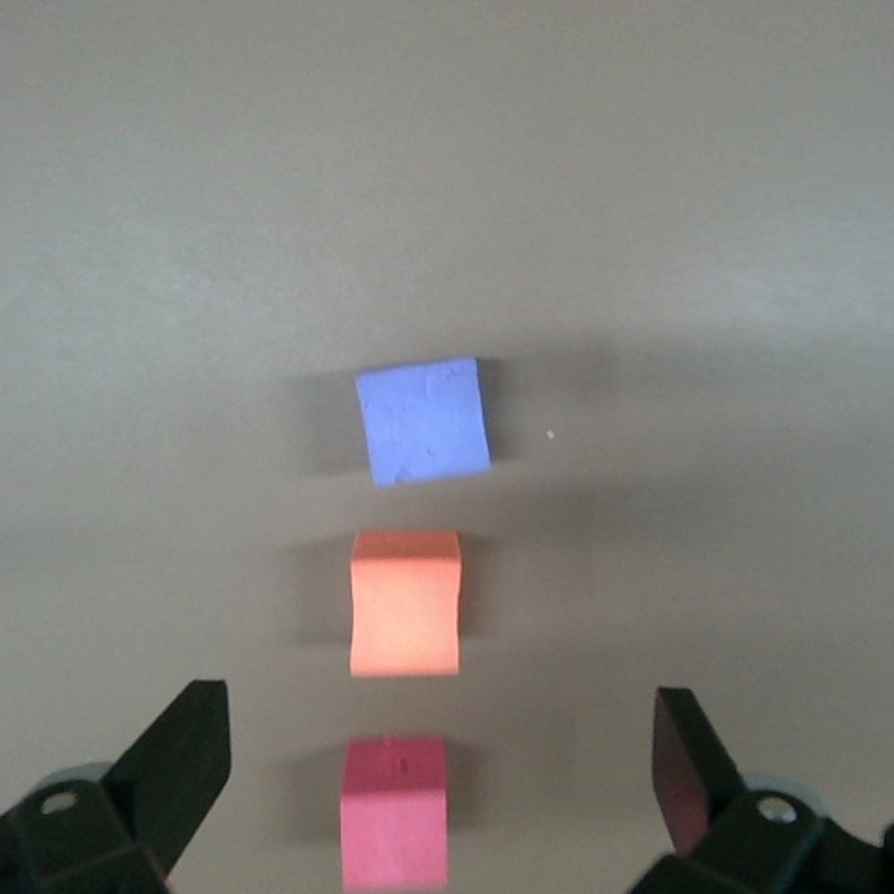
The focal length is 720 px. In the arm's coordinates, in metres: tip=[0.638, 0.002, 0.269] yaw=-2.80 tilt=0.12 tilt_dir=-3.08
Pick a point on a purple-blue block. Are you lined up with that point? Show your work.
Purple-blue block: pixel (421, 408)
Going straight down, the gripper lands at: (420, 504)
Gap right in the picture ≈ 0.002 m
Gap up in the picture ≈ 0.061 m
Picture right, in the arm's axes = (cos(yaw), sin(yaw)) = (cos(-2.80), sin(-2.80)) = (-0.942, -0.335)
Picture up, in the arm's axes = (-sin(yaw), cos(yaw)) = (0.335, -0.942)
Move = gap right * picture right + gap up * picture up = 0.002 * (-0.942, -0.335) + 0.061 * (0.335, -0.942) = (0.019, -0.058) m
New position = tip + move = (0.638, 0.002) + (0.019, -0.058) = (0.657, -0.056) m
Distance to move = sqrt(0.019^2 + (-0.058)^2) = 0.061 m
Lined up (within 0.02 m)? 0.061 >= 0.02, so no
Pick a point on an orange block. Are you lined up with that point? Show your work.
Orange block: pixel (405, 572)
Going straight down, the gripper lands at: (420, 504)
Gap right in the picture ≈ -0.009 m
Gap up in the picture ≈ -0.026 m
Picture right, in the arm's axes = (cos(yaw), sin(yaw)) = (cos(-2.80), sin(-2.80)) = (-0.942, -0.335)
Picture up, in the arm's axes = (-sin(yaw), cos(yaw)) = (0.335, -0.942)
Move = gap right * picture right + gap up * picture up = -0.009 * (-0.942, -0.335) + (-0.026) * (0.335, -0.942) = (0.000, 0.028) m
New position = tip + move = (0.638, 0.002) + (0.000, 0.028) = (0.638, 0.030) m
Distance to move = sqrt(0.000^2 + 0.028^2) = 0.028 m
Lined up (within 0.02 m)? 0.028 >= 0.02, so no
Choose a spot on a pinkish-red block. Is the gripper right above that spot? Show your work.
Pinkish-red block: pixel (393, 783)
Going straight down, the gripper lands at: (420, 504)
Gap right in the picture ≈ -0.021 m
Gap up in the picture ≈ -0.157 m
Picture right, in the arm's axes = (cos(yaw), sin(yaw)) = (cos(-2.80), sin(-2.80)) = (-0.942, -0.335)
Picture up, in the arm's axes = (-sin(yaw), cos(yaw)) = (0.335, -0.942)
Move = gap right * picture right + gap up * picture up = -0.021 * (-0.942, -0.335) + (-0.157) * (0.335, -0.942) = (-0.033, 0.155) m
New position = tip + move = (0.638, 0.002) + (-0.033, 0.155) = (0.605, 0.157) m
Distance to move = sqrt((-0.033)^2 + 0.155^2) = 0.158 m
Lined up (within 0.02 m)? 0.158 >= 0.02, so no
